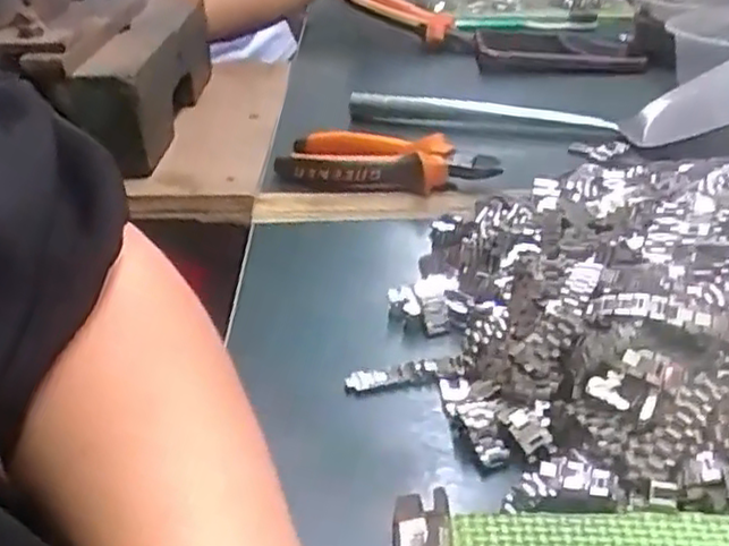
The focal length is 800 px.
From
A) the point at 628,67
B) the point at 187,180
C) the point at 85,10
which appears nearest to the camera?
the point at 187,180

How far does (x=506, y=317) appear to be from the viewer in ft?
1.222

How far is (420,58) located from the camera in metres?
0.907

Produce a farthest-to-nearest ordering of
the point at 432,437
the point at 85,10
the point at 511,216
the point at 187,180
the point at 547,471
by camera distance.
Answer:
1. the point at 85,10
2. the point at 187,180
3. the point at 511,216
4. the point at 432,437
5. the point at 547,471

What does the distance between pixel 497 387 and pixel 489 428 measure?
18 mm

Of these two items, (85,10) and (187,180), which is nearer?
(187,180)

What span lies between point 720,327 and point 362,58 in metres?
0.738

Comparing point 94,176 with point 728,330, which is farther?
point 728,330

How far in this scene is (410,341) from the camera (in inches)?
16.13

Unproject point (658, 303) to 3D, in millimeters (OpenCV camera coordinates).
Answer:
(125, 13, 343)

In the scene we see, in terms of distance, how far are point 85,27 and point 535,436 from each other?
0.533 meters

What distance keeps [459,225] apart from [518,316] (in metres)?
0.122

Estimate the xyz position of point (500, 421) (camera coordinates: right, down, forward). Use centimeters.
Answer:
(5.7, 6.2, 33.5)

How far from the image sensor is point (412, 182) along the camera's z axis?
53.4 cm

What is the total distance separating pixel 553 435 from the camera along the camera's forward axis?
13.08 inches

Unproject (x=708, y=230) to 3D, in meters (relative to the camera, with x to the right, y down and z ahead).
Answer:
(0.169, -0.021, 0.397)

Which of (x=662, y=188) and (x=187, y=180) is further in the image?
(x=187, y=180)

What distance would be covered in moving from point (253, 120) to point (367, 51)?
296 mm

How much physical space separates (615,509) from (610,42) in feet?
2.412

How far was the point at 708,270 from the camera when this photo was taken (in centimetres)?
37.0

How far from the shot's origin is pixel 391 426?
1.177 ft

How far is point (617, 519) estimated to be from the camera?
29.6 cm

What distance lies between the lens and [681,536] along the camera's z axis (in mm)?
289
